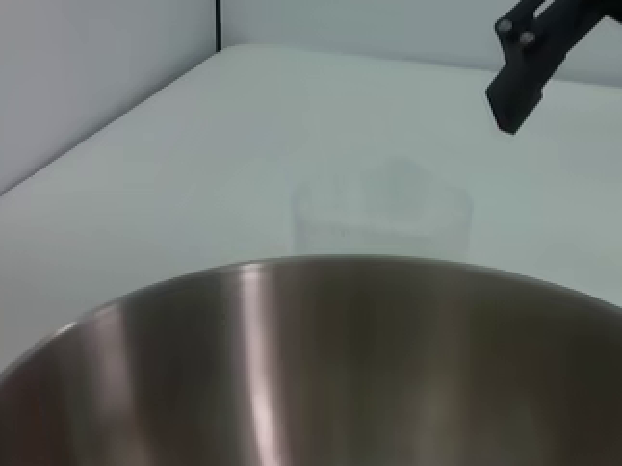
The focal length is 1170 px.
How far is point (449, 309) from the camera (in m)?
0.389
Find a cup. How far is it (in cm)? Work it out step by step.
Pixel: (382, 210)
Opposite edges: (291, 202), (472, 210)
Size in pixels = √((472 − 291)² + (210 − 202)²) = 181 px
Real size ≈ 9.6 cm
Distance = focal length × real size / size in pixels = 1170 × 9.6 / 181 = 62.1 cm
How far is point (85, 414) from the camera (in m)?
0.350
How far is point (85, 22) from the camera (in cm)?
69.9
